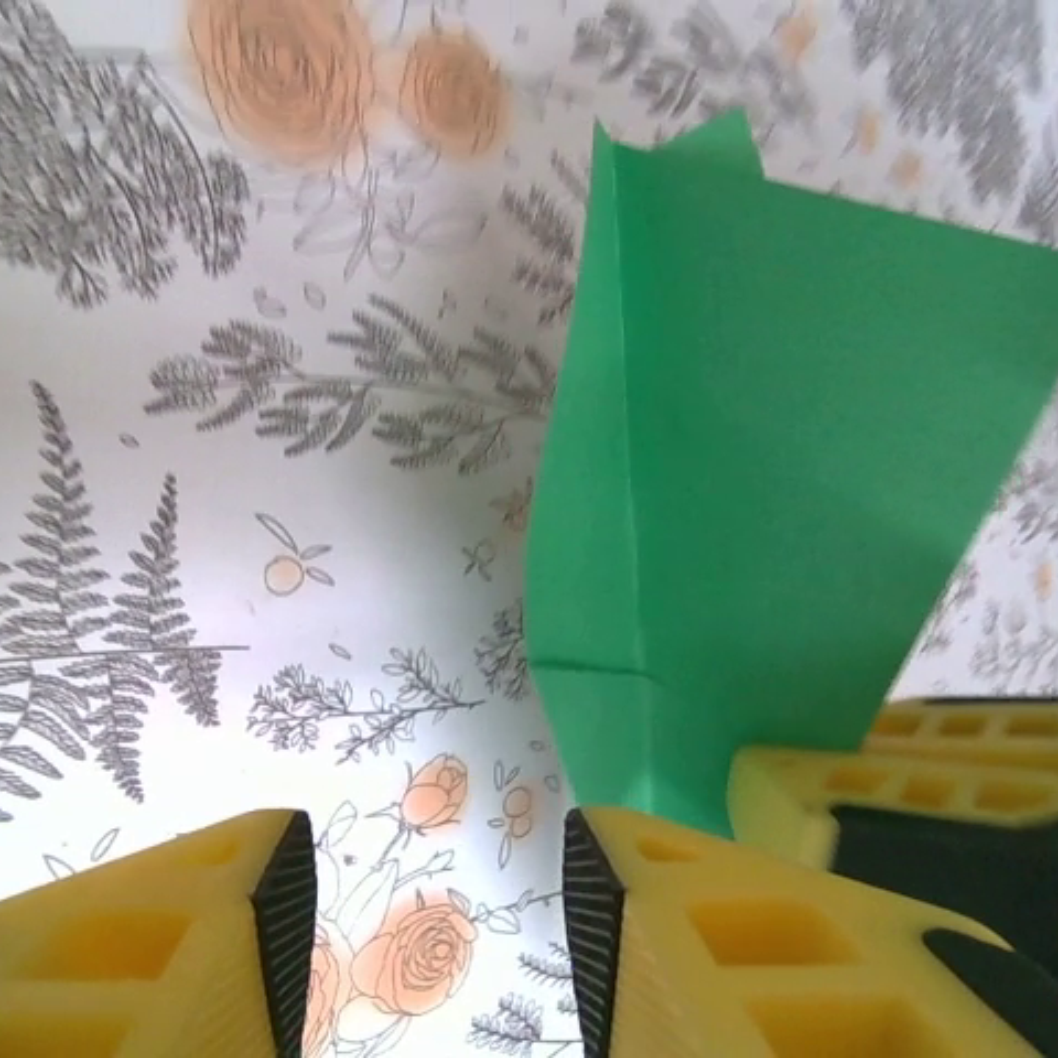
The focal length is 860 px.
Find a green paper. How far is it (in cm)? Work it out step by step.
Pixel: (805, 384)
Endpoints: (554, 415), (948, 574)
Span in pixels = √((948 - 554)² + (574 - 415)²) = 425 px
Real span ≈ 6.9 cm
Depth = focal length · real span / span in pixels = 860 · 6.9 / 425 = 14.0 cm
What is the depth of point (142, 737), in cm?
16.2
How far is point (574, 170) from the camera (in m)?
0.217
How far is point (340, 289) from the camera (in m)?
0.182
